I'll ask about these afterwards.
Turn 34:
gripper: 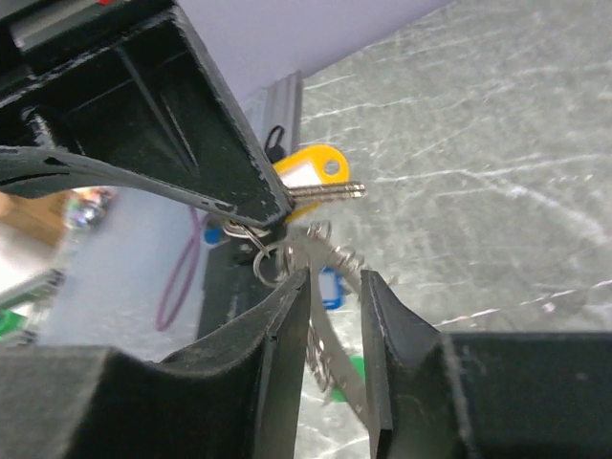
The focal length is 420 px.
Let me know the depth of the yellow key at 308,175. Somewhere near 15.6 cm.
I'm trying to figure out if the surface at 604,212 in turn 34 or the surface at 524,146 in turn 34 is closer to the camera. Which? The surface at 604,212 in turn 34 is closer to the camera.
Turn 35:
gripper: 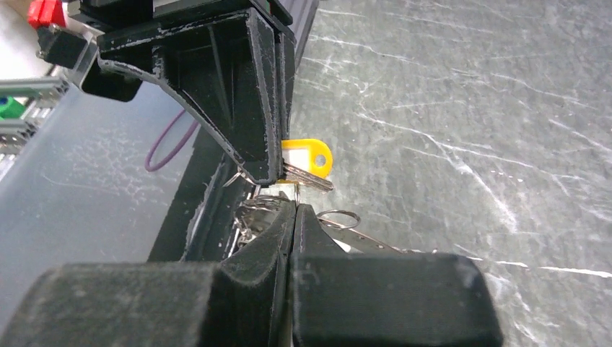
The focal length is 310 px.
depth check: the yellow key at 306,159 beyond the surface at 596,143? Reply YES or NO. NO
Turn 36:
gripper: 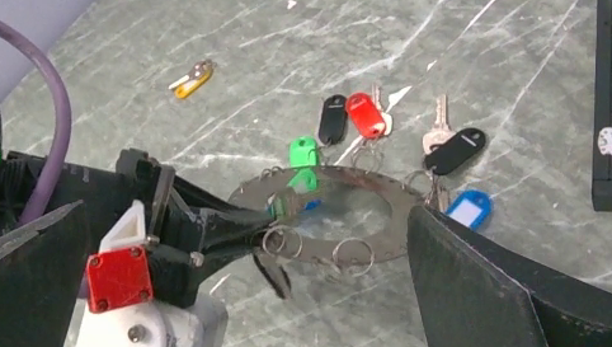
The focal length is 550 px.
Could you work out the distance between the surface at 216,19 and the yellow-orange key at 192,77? Straight line: 7.8 cm.
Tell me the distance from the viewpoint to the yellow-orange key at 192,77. 58.3 cm, roughly.
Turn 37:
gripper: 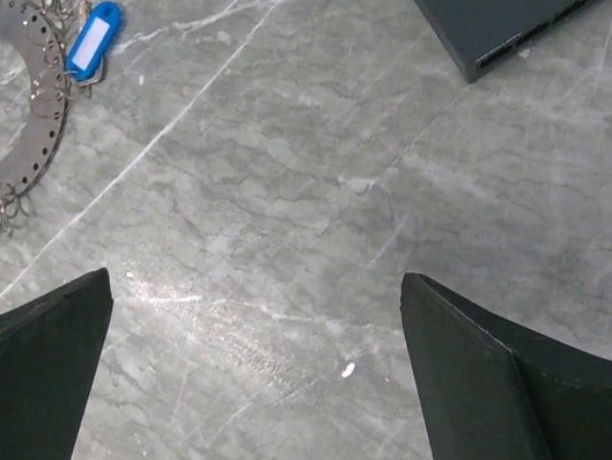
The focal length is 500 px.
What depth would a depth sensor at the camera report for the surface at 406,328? I'd say 14.3 cm.
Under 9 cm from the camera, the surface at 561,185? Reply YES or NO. NO
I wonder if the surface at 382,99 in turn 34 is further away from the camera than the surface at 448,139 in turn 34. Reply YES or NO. YES
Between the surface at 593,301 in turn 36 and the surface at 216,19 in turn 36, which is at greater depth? That would be the surface at 216,19 in turn 36.
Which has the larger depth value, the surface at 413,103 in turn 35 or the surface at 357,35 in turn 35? I think the surface at 357,35 in turn 35.
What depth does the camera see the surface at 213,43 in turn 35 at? 15.1 cm.
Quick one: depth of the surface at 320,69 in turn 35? Looks like 53.8 cm.
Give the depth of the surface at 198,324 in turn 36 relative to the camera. 18.1 cm or so.
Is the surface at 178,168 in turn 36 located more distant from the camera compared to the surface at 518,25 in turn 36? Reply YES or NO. YES
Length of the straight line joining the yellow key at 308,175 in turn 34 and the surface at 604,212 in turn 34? They're about 29.3 cm apart.
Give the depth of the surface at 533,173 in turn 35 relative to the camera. It's roughly 36.6 cm from the lens.
